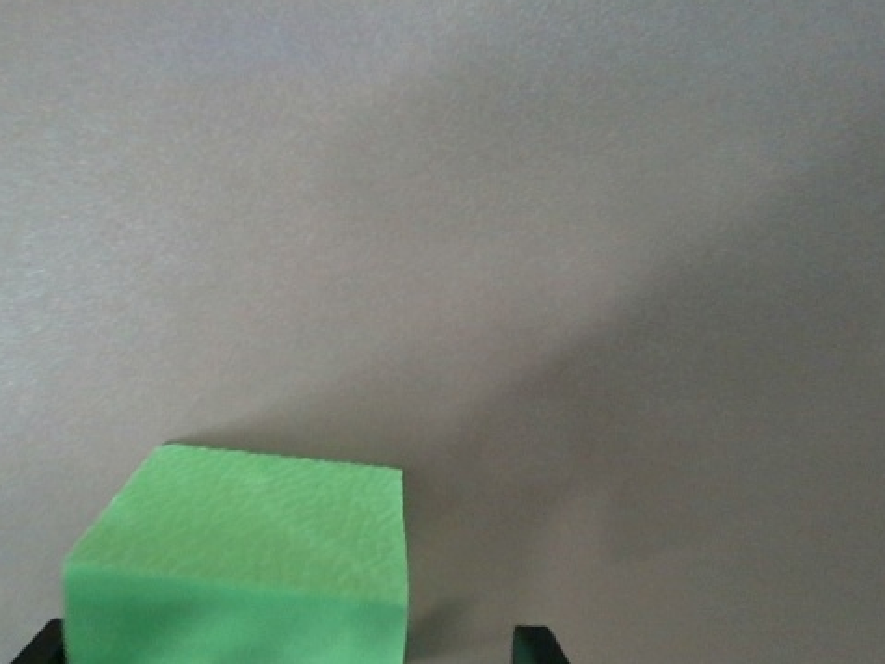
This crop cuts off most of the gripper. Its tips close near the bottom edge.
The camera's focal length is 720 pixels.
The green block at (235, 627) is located 5 centimetres from the end effector's fingertips.
